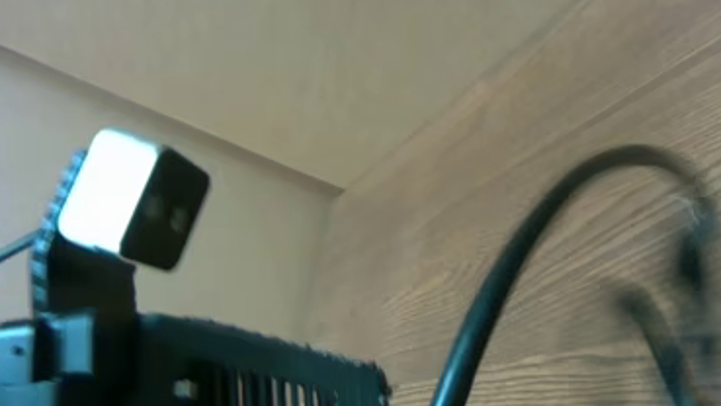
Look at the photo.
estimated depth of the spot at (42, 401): 18 centimetres
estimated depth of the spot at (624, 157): 49 centimetres
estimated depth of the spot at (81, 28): 90 centimetres
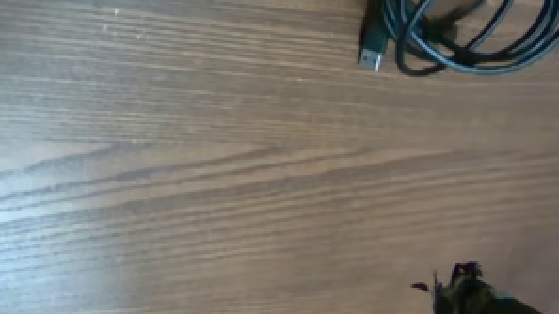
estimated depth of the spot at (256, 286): 46 centimetres
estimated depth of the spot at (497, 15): 40 centimetres
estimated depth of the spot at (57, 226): 36 centimetres
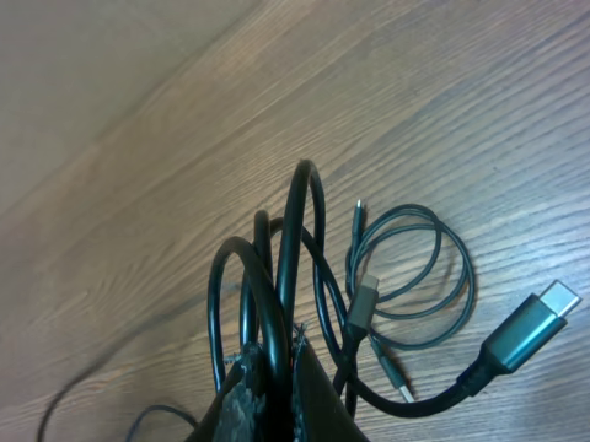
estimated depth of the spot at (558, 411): 25 centimetres
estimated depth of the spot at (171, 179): 52 centimetres
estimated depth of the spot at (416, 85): 35 centimetres
